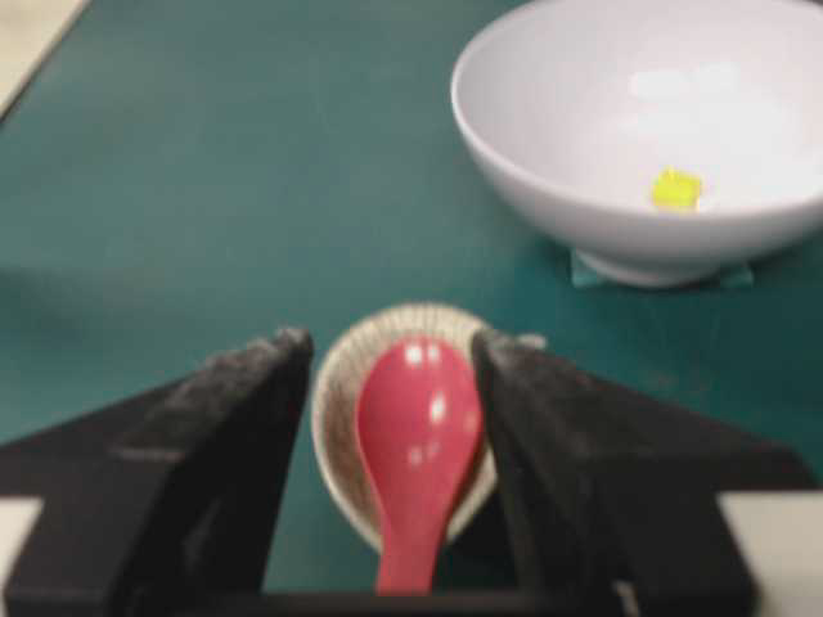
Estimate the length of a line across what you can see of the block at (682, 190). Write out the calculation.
Actual span ≈ 1.8 cm
Opposite edges: (652, 185), (700, 193)
Span in pixels = √((700 - 652)² + (193 - 185)²) = 49 px
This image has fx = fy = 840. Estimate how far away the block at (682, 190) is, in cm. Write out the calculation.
Depth = focal length × actual span / span in pixels = 840 × 1.8 / 49 = 30.9 cm
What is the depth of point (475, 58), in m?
0.32
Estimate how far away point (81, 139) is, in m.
0.43
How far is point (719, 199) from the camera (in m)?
0.32
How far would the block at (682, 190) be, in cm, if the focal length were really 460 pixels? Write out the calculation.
Depth = focal length × actual span / span in pixels = 460 × 1.8 / 49 = 16.9 cm
